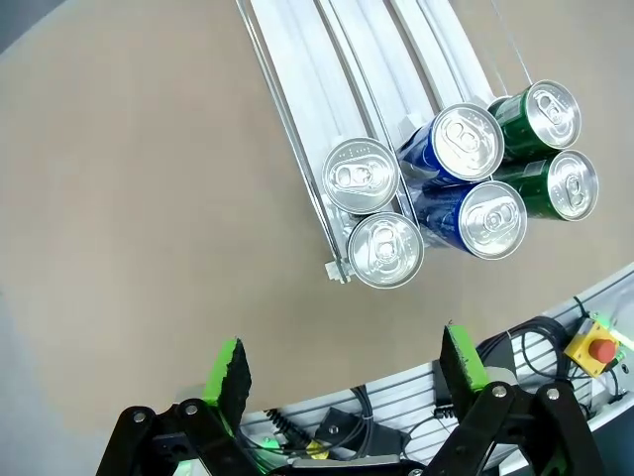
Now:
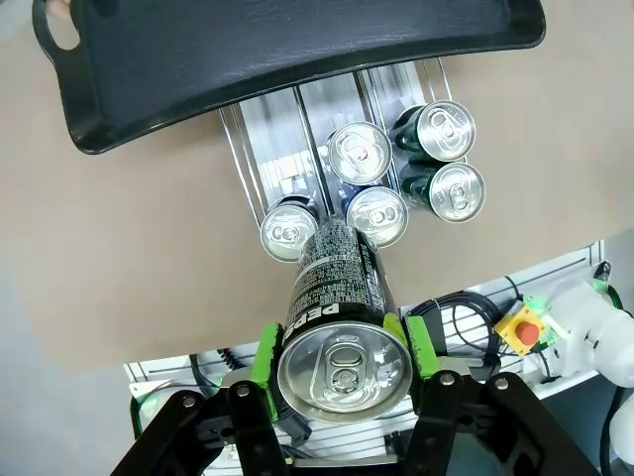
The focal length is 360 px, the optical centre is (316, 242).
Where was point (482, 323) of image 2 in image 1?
[551, 348]
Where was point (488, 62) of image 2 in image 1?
[547, 59]
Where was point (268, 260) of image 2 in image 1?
[333, 296]
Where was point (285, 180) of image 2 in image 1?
hidden
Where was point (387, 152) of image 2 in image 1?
[499, 140]
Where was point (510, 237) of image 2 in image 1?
[589, 246]
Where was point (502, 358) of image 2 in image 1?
[572, 382]
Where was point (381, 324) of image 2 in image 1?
moved
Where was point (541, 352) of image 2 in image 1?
[612, 370]
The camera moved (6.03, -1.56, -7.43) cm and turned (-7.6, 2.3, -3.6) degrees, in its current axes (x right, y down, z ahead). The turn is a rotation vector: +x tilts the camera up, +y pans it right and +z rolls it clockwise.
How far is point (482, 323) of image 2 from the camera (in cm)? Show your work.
Match in image 1: (551, 348)
Lens distortion: too large to triangulate
Depth by eye ≈ 62.7 cm
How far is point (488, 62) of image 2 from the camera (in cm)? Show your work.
Match in image 1: (547, 59)
Lens distortion: too large to triangulate
Depth by eye ≈ 38.7 cm
